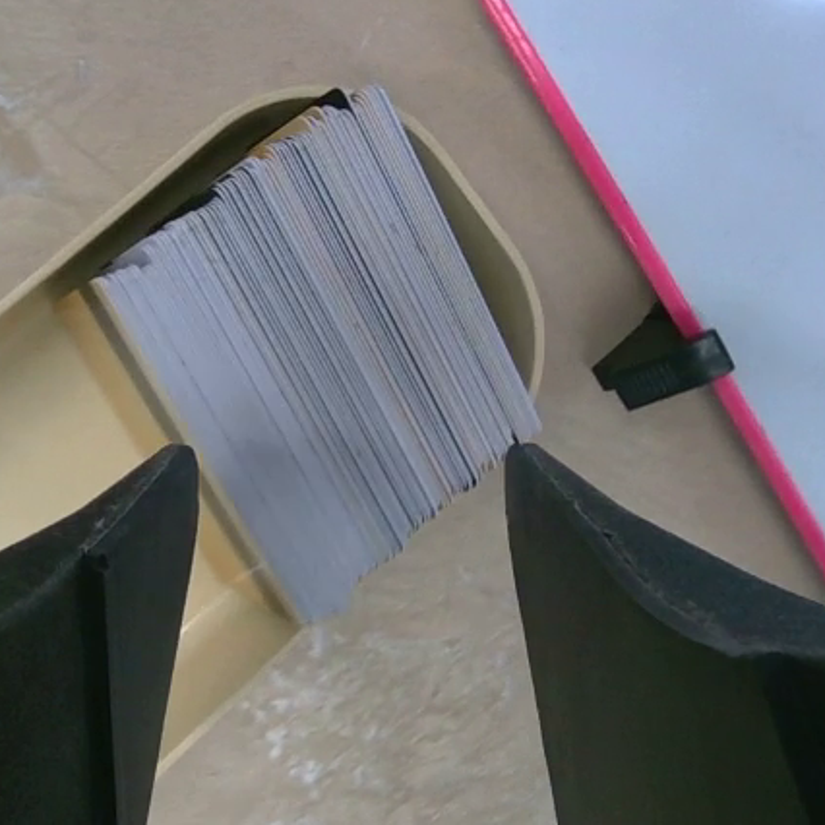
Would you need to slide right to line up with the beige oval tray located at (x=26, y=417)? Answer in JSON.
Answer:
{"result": false}
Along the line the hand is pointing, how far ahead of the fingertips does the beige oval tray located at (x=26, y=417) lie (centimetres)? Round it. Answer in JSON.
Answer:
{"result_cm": 4}
